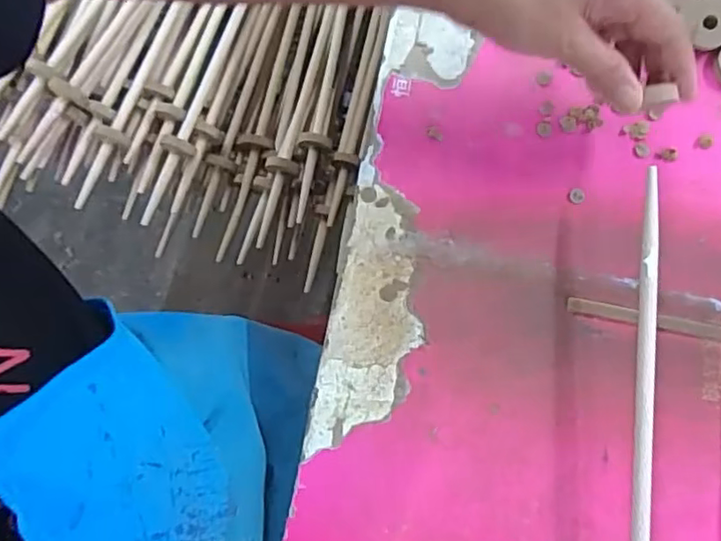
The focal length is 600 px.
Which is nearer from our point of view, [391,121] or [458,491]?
[458,491]

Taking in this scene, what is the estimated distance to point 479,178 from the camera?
0.408 meters

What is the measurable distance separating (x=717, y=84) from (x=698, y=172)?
0.225 feet

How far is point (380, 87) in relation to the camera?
43.1cm

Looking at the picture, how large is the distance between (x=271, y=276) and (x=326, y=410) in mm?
689

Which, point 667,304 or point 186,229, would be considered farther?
point 186,229

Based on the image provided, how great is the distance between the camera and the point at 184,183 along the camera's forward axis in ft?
2.160

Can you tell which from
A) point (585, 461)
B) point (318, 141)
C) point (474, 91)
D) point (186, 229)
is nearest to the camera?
point (585, 461)

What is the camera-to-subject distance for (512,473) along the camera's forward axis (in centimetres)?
37.3

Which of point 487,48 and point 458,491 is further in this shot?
point 487,48

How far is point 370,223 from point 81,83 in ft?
1.360

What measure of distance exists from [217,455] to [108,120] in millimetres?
415

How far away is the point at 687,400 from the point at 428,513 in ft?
0.594

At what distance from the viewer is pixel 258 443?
42.9cm

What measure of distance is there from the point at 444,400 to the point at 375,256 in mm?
105

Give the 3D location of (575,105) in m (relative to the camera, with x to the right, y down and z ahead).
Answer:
(0.153, -0.118, 0.405)

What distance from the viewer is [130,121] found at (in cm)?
66.6

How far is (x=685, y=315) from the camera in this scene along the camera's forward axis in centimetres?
37.2

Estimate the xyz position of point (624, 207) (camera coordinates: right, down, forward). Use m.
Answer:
(0.182, -0.044, 0.389)

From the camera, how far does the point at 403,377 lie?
15.47 inches

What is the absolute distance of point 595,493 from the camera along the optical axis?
1.193 ft

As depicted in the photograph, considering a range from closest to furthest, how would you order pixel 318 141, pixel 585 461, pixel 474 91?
1. pixel 585 461
2. pixel 474 91
3. pixel 318 141

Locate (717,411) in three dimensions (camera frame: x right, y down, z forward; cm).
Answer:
(23.1, 9.2, 36.0)
